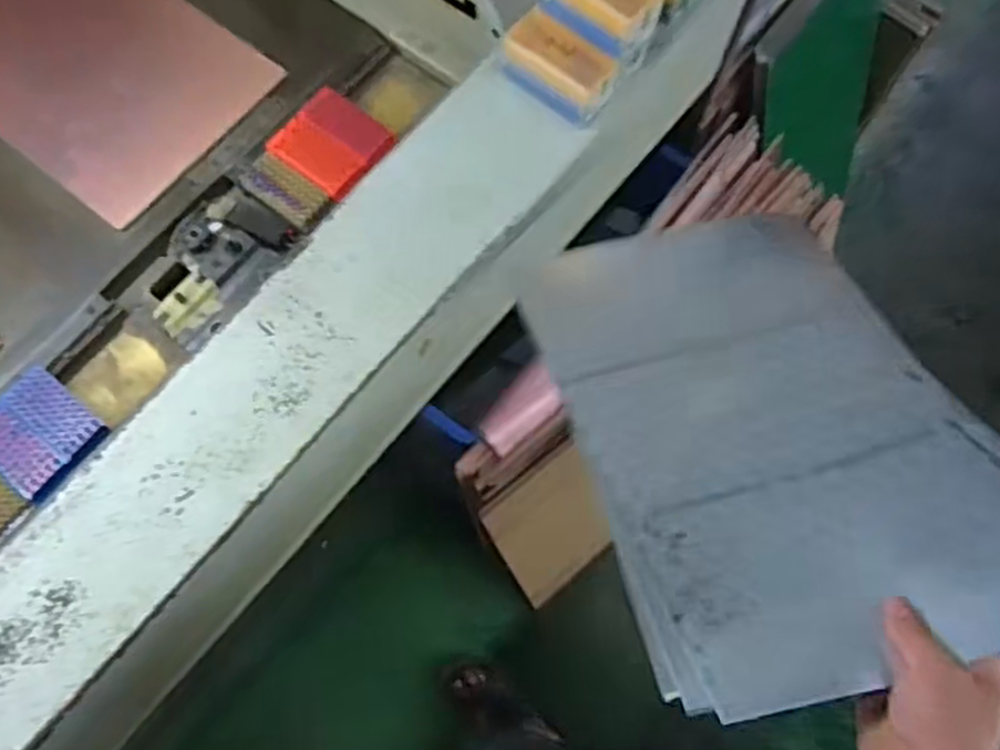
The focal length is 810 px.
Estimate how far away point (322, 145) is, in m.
0.95
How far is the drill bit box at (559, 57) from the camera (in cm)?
89.0
